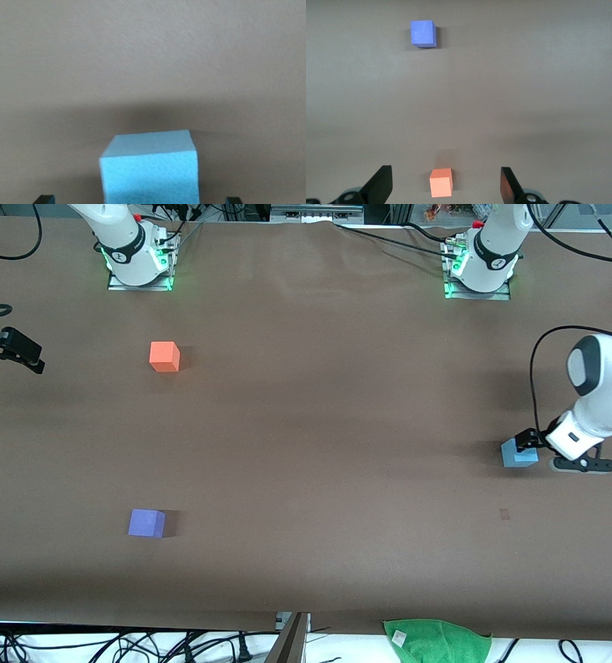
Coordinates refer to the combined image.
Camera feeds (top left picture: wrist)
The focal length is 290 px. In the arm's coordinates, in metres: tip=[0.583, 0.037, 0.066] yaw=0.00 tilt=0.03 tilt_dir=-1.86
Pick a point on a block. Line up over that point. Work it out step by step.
Block: pixel (151, 198)
Where the gripper would land: (141, 202)
Offset right in the image ≈ 0.006 m
Offset up in the image ≈ 0.003 m
Image right, in the arm's axes = (cos(yaw), sin(yaw)) = (cos(0.00), sin(0.00)) = (1.000, 0.000)
Image up, in the arm's axes = (-sin(yaw), cos(yaw)) = (0.000, 1.000)
Move = offset right × image right + offset up × image up = 0.006 × (1.000, 0.000) + 0.003 × (0.000, 1.000) = (0.006, 0.003) m
New position = tip + move = (0.583, 0.037) + (0.006, 0.003) = (0.589, 0.040) m
Length of the move = √(0.006² + 0.003²) = 0.007 m
Lined up already (within 0.02 m)? 0.007 < 0.02, so yes
